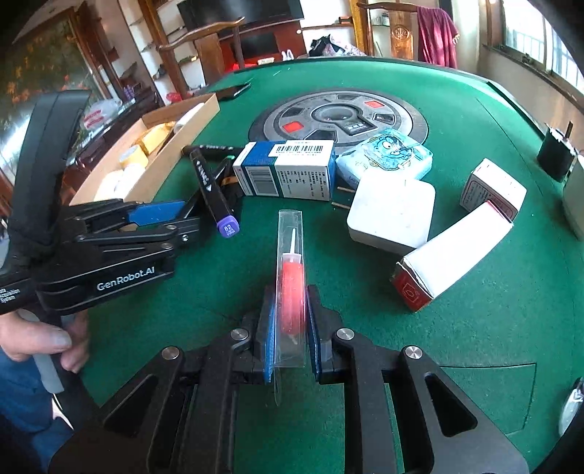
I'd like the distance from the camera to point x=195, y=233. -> About 0.146 meters
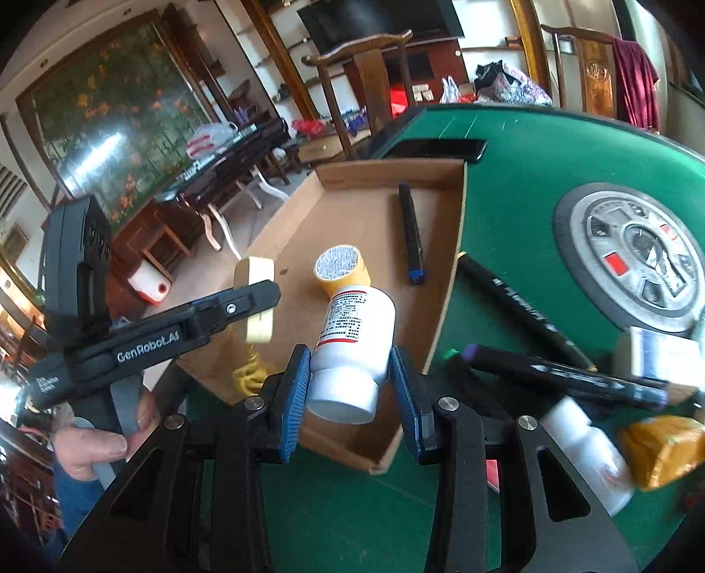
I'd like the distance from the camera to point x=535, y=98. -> About 1.038 meters
